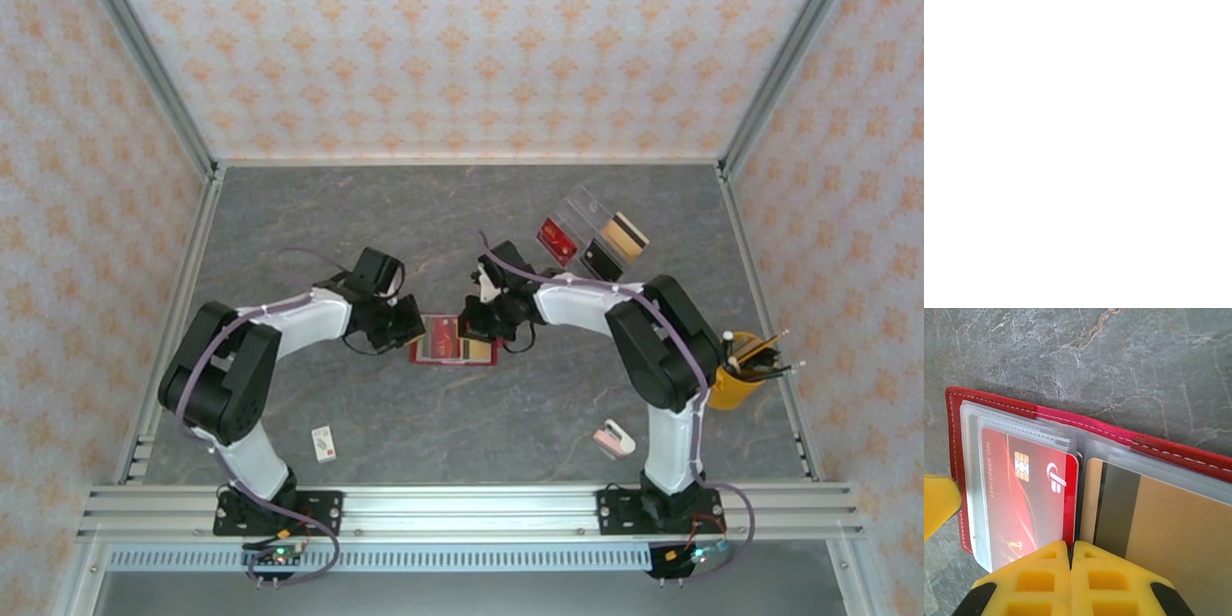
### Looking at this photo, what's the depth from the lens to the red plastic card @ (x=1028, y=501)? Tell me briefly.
Approximately 10 cm.

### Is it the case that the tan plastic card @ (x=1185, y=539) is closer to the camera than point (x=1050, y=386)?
Yes.

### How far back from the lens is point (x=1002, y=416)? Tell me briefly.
Depth: 10 cm.

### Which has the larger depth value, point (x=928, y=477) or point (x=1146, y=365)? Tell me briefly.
My answer is point (x=928, y=477).

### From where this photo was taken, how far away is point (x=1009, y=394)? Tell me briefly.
It's roughly 11 cm from the lens.

